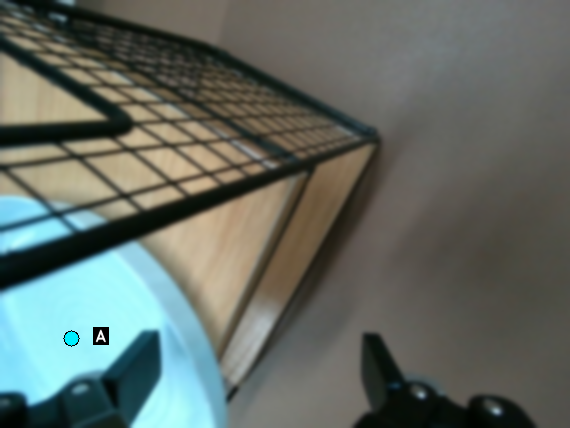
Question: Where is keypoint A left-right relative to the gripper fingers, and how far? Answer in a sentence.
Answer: Lining my fingers up with keypoint A takes a sideways move of 0.115m left.

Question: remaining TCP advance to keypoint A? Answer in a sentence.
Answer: The along-axis distance from the fingertips to keypoint A works out to 0.036m.

